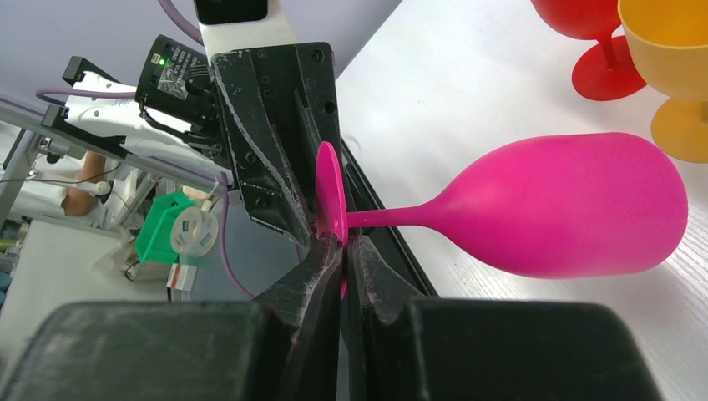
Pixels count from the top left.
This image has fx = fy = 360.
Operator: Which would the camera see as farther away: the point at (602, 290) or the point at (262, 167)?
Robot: the point at (602, 290)
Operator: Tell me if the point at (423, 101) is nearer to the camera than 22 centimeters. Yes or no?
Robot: no
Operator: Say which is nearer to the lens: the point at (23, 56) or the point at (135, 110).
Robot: the point at (135, 110)
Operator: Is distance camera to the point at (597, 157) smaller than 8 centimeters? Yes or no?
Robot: no
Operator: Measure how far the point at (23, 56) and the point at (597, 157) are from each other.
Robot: 75.2 centimeters
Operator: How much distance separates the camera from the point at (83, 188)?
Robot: 121.8 centimeters
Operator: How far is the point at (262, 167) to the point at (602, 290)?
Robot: 30.7 centimeters
